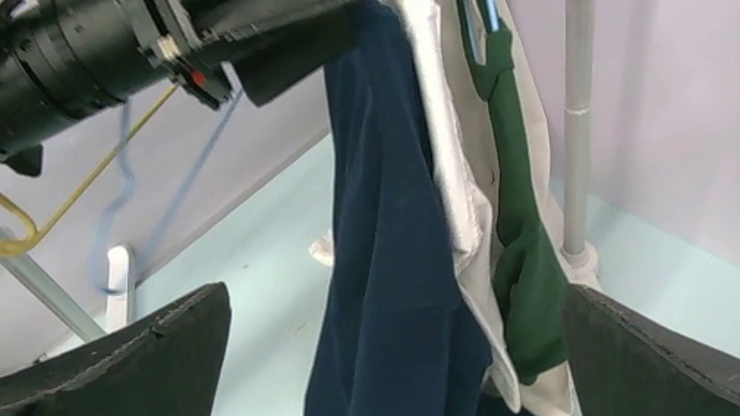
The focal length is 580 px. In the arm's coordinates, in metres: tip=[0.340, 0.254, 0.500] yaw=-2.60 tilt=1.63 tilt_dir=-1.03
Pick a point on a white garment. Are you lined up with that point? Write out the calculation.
White garment: pixel (454, 198)
Going straight down, the gripper lands: below the picture
Offset right in the picture ≈ 0.013 m
Offset up in the picture ≈ 0.131 m
Picture right, in the arm's axes = (cos(yaw), sin(yaw)) = (cos(-2.60), sin(-2.60)) = (-0.857, -0.516)
Picture up, in the arm's axes = (-sin(yaw), cos(yaw)) = (0.516, -0.857)
Move = offset right · picture right + offset up · picture up = 0.013 · (-0.857, -0.516) + 0.131 · (0.516, -0.857) = (0.056, -0.119) m
Goal = tip + move = (0.340, 0.254) + (0.056, -0.119) = (0.396, 0.135) m
Distance to move = √(0.056² + (-0.119)²) = 0.132 m
Lined up (within 0.02 m)? 0.132 ≥ 0.02, so no
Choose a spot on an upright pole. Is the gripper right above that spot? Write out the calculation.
Upright pole: pixel (579, 66)
Going straight down, the gripper lands: below the picture
Offset right in the picture ≈ 0.122 m
Offset up in the picture ≈ 0.327 m
Picture right, in the arm's axes = (cos(yaw), sin(yaw)) = (cos(-2.60), sin(-2.60)) = (-0.857, -0.516)
Picture up, in the arm's axes = (-sin(yaw), cos(yaw)) = (0.516, -0.857)
Move = offset right · picture right + offset up · picture up = 0.122 · (-0.857, -0.516) + 0.327 · (0.516, -0.857) = (0.064, -0.343) m
Goal = tip + move = (0.340, 0.254) + (0.064, -0.343) = (0.404, -0.089) m
Distance to move = √(0.064² + (-0.343)²) = 0.349 m
Lined up (within 0.02 m)? 0.349 ≥ 0.02, so no
